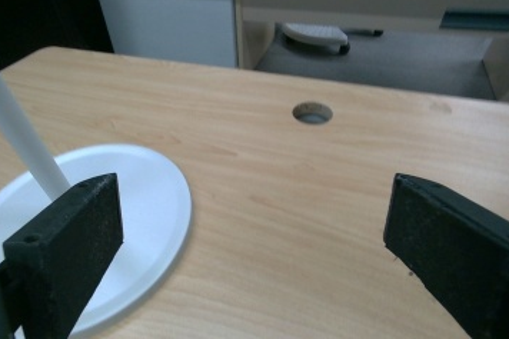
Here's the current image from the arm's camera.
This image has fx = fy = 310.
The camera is 23 cm above the table.
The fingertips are 15 cm off the table.
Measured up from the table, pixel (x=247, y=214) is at 0 cm.
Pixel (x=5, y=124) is 12 cm above the table.
